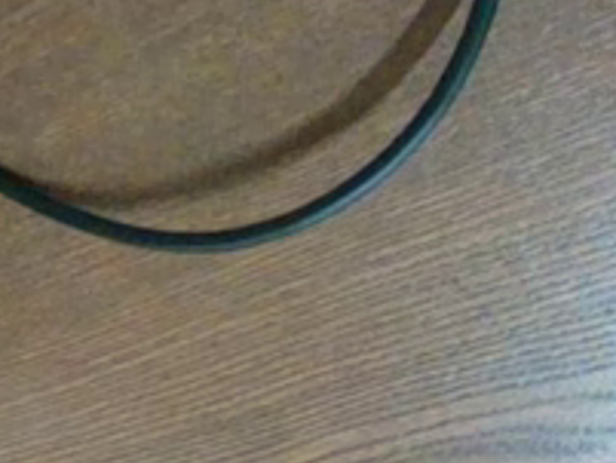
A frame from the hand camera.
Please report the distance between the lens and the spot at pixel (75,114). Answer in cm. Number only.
26.5
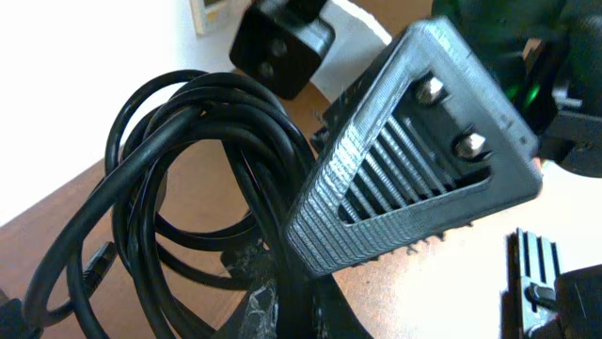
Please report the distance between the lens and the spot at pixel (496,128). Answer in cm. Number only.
8.9
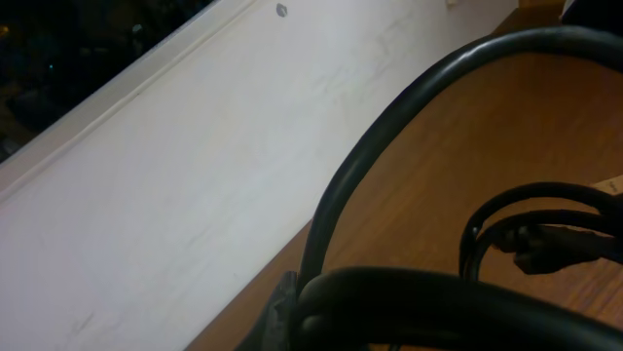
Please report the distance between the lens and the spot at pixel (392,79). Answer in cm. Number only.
63.4
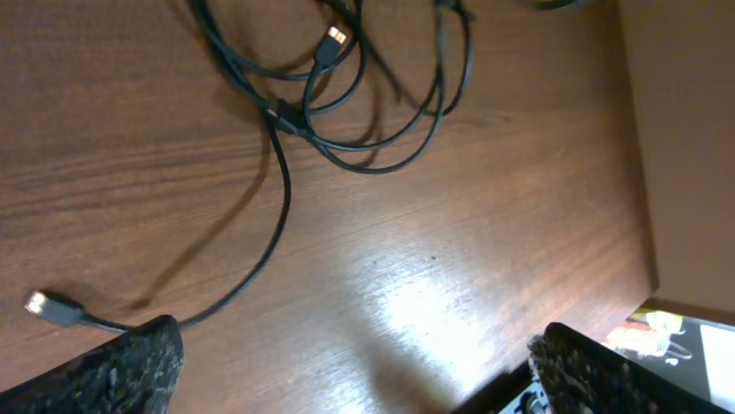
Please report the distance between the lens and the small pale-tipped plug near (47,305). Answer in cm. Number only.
23.4
